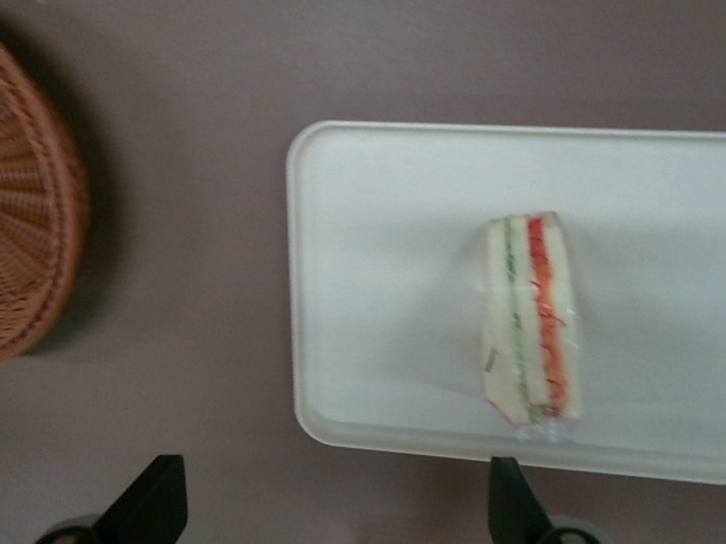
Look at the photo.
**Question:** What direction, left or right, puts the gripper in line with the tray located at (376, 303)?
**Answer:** right

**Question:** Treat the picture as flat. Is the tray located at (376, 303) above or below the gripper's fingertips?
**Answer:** above

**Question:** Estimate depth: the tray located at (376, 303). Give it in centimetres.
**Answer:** 40.8

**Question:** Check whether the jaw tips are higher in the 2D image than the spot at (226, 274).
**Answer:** no

